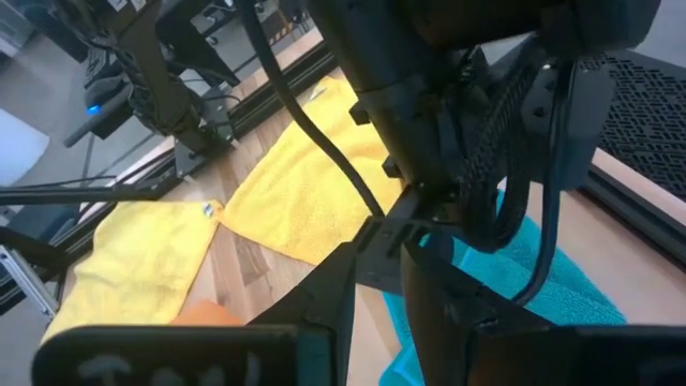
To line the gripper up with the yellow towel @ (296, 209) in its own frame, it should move 8 centimeters left and 12 centimeters down.
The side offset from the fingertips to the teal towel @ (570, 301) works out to 16 centimeters right.
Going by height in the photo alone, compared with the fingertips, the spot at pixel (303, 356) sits lower.
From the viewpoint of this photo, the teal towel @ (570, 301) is 26 centimeters away.
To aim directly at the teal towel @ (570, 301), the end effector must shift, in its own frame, down.
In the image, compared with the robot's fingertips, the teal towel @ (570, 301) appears lower.
